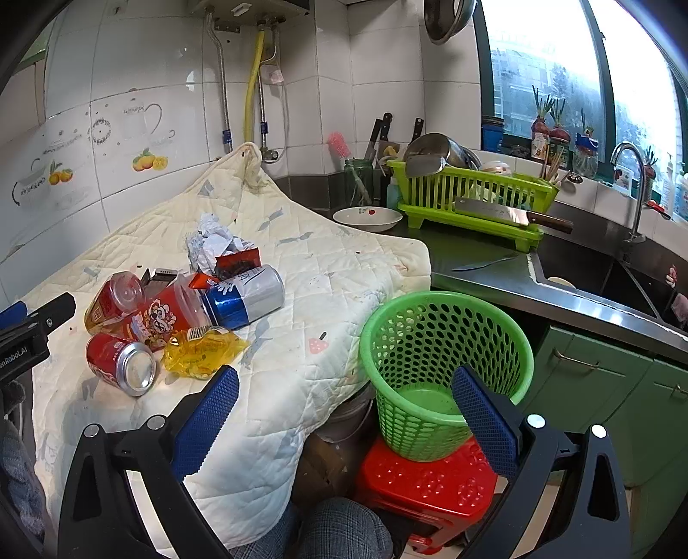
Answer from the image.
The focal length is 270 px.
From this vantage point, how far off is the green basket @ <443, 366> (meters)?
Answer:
0.527 meters
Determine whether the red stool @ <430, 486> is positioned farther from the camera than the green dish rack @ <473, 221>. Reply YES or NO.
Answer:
NO
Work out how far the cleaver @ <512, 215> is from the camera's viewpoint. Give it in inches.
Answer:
19.7 inches
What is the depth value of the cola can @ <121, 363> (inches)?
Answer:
8.1 inches
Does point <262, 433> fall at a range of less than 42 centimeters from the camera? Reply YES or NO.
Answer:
YES
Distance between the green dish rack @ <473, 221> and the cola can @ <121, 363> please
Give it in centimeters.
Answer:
70.8 centimeters
